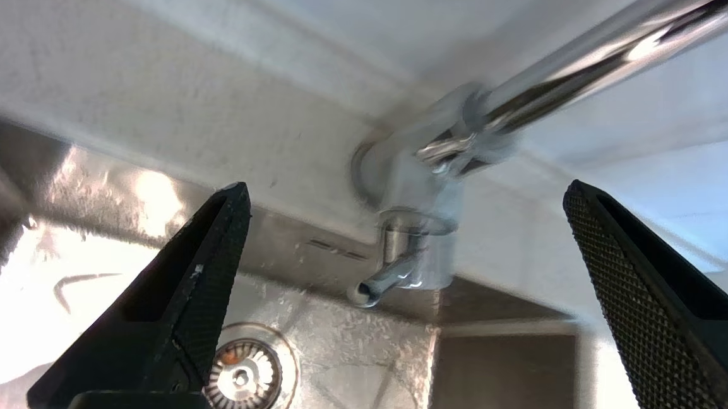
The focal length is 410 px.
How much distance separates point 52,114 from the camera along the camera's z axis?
0.231 metres

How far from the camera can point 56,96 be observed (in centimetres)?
23.3

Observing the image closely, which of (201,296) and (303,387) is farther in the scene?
(303,387)

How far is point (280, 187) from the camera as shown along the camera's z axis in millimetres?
294

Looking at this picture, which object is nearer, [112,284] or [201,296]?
[201,296]

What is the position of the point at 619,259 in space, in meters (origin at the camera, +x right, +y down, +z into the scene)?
(0.056, 0.012, 0.090)

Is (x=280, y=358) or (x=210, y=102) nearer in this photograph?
(x=210, y=102)

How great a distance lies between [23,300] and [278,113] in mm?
285

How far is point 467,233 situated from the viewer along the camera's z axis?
36.1 cm

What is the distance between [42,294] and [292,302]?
0.226 metres

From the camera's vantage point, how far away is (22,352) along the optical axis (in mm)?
359

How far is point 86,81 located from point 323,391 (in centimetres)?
36.5

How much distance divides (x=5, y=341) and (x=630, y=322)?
0.460 m

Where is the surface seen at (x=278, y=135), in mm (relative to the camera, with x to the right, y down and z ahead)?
(-62, -50, 303)

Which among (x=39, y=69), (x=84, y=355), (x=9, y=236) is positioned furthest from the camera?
(x=9, y=236)

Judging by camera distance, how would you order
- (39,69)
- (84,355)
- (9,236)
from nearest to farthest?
(84,355)
(39,69)
(9,236)

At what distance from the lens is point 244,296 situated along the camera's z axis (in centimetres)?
44.1

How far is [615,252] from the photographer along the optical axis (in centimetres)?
9.1

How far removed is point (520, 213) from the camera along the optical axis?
1.320ft

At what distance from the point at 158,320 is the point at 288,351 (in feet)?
1.301

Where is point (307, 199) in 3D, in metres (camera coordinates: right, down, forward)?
(-0.041, -0.003, 0.303)

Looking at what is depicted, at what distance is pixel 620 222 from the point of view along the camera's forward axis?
9.6cm

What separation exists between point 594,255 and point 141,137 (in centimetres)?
24.7
